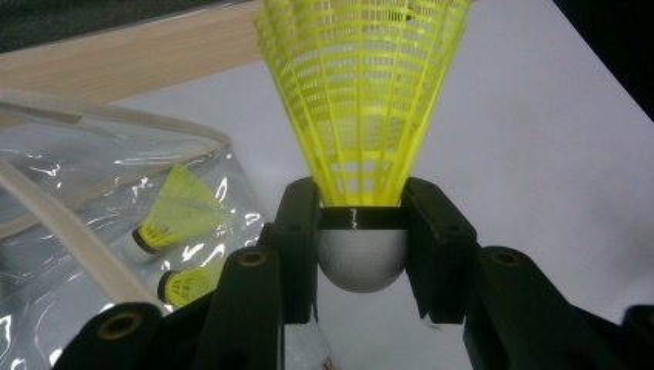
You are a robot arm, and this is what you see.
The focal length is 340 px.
I want to know how far point [127, 202] is from the camera.
A. 457 millimeters
B. 1137 millimeters
C. 720 millimeters
D. 289 millimeters
D.

Is point [17, 213] further away from the camera than point [613, 68]?
A. Yes
B. No
B.

Which of the two, the bag located at [84, 202] or point [488, 262], is further from the camera?
A. point [488, 262]
B. the bag located at [84, 202]
B.

How far from point [127, 202] is the bag located at [84, 202]?
A. 72 millimeters
B. 49 millimeters
C. 33 millimeters
D. 22 millimeters
C.

Of point [582, 195] and point [241, 215], which one is farther from the camera?
A. point [582, 195]
B. point [241, 215]
A.

Give me the depth of point [188, 264].
A. 179 millimeters
B. 71 millimeters
C. 285 millimeters
D. 113 millimeters
C.

